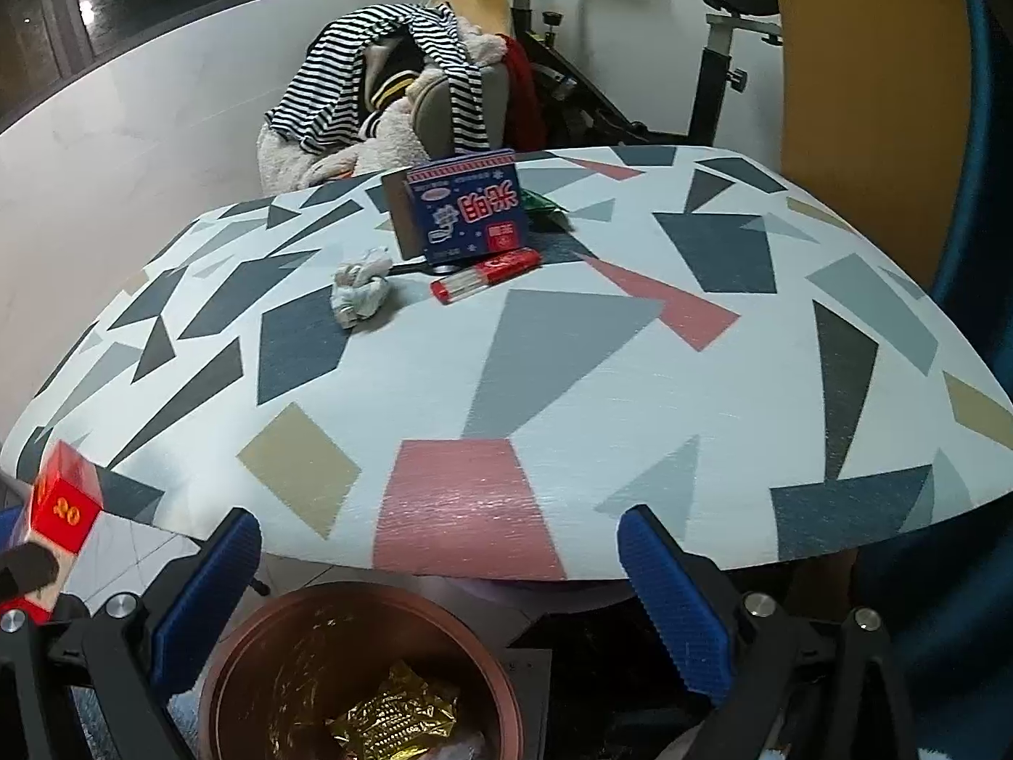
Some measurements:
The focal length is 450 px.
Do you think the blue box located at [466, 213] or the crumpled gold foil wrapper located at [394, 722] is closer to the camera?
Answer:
The blue box is closest.
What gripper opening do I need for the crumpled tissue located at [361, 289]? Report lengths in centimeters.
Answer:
I'd say 4.5 cm.
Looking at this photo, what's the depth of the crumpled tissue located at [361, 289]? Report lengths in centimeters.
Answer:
Maybe 30.2 cm.
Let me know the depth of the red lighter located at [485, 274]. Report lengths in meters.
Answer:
Approximately 0.315 m.
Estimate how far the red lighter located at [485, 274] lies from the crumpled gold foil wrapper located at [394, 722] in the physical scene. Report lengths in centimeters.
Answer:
45.5 cm
